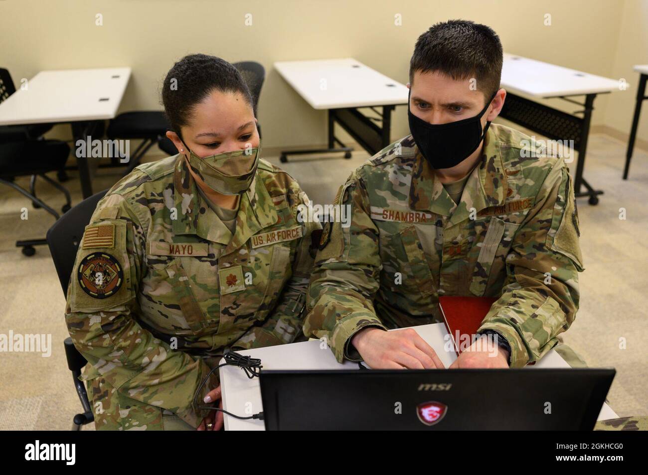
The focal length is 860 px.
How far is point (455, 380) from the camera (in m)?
1.051
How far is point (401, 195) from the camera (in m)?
1.612
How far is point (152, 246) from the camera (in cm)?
150.9
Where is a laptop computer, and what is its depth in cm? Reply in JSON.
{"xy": [433, 399], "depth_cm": 106.2}
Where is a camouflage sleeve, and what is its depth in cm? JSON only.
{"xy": [118, 320], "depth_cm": 150.2}
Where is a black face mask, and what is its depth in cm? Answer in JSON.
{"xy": [447, 138], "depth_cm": 152.1}
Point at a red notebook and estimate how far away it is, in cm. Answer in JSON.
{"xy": [464, 317], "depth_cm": 146.5}
